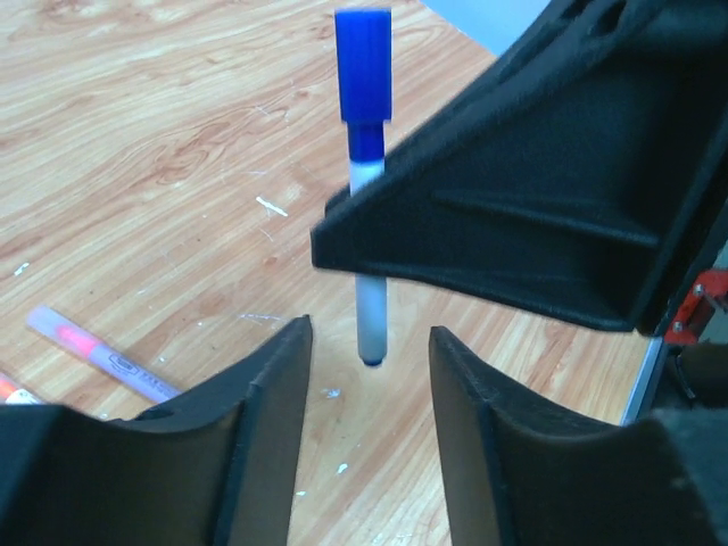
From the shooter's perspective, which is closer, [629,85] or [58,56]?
[629,85]

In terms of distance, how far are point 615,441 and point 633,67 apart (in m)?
0.076

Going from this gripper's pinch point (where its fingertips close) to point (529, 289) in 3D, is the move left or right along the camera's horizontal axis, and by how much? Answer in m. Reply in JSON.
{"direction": "right", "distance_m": 0.040}

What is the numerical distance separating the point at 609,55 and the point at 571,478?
7.4cm

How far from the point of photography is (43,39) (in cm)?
34.8

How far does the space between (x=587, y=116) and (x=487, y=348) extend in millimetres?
246

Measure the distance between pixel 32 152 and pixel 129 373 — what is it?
0.583 ft

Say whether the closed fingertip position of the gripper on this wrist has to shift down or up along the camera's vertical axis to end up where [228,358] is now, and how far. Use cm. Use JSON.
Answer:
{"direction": "down", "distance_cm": 3.0}

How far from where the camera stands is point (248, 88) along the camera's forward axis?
1.265 feet

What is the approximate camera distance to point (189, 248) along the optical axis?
0.959 ft

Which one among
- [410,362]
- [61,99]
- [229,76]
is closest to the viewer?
[410,362]

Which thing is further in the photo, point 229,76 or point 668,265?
point 229,76

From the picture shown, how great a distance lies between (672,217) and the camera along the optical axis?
0.284 feet

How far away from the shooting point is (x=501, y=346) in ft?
1.061

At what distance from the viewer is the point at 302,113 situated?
15.31 inches

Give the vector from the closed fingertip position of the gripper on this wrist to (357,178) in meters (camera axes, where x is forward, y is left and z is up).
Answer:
(-0.041, 0.002, 0.043)

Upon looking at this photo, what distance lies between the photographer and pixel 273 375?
0.324ft

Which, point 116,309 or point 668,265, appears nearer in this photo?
point 668,265

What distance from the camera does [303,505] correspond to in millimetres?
235

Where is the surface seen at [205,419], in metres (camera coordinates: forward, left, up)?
(0.071, 0.027, -0.023)

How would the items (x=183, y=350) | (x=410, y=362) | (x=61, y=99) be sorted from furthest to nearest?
(x=61, y=99) → (x=410, y=362) → (x=183, y=350)

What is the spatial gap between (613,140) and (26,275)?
0.980 feet

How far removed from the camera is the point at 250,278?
0.294m

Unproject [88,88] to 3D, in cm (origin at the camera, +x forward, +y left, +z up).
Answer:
(33.6, 21.6, 14.4)

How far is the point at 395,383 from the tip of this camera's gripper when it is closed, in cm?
14.6

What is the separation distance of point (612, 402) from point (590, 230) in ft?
0.930

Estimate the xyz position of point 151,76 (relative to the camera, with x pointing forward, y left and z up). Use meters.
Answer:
(0.361, 0.180, 0.164)
